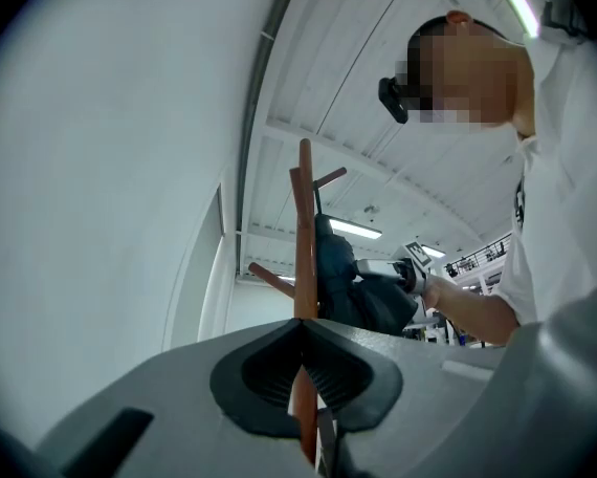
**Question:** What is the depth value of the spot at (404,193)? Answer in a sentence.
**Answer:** In this image, the depth of the spot at (404,193) is roughly 1.730 metres.

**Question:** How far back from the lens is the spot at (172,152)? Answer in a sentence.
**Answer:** Looking through the camera, the spot at (172,152) is about 0.410 metres away.

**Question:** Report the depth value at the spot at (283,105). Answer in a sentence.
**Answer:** From the lens, the spot at (283,105) is about 1.188 metres away.

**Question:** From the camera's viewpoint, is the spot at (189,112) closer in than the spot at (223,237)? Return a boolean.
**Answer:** true

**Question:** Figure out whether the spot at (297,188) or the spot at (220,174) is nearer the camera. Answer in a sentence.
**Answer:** Between the spot at (220,174) and the spot at (297,188), the one more in the foreground is the spot at (297,188).

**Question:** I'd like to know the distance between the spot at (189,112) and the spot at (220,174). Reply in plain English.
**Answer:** Straight-line distance, the spot at (189,112) to the spot at (220,174): 0.666 metres.

